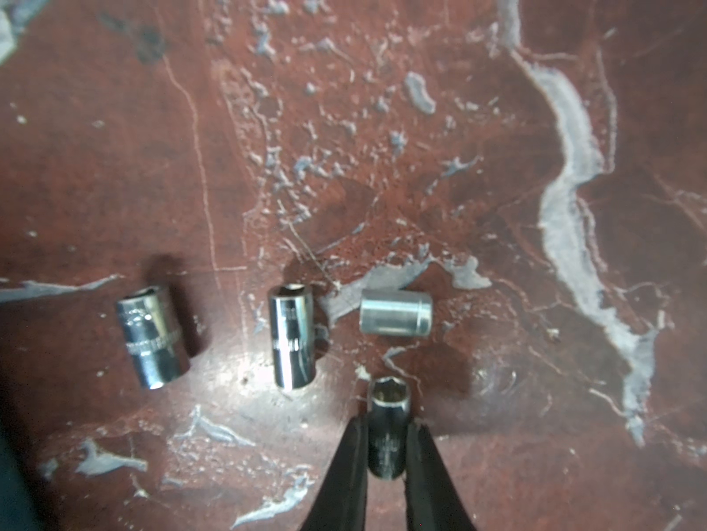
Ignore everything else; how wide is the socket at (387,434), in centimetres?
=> It's about 1.2cm across.
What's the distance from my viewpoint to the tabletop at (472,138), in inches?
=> Estimated at 3.0in.
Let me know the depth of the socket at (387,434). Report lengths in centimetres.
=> The camera is 8.6cm from the socket at (387,434).
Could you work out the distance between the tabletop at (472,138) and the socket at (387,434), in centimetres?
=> roughly 8.0cm
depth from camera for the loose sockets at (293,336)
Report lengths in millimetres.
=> The loose sockets at (293,336) sits about 80mm away.
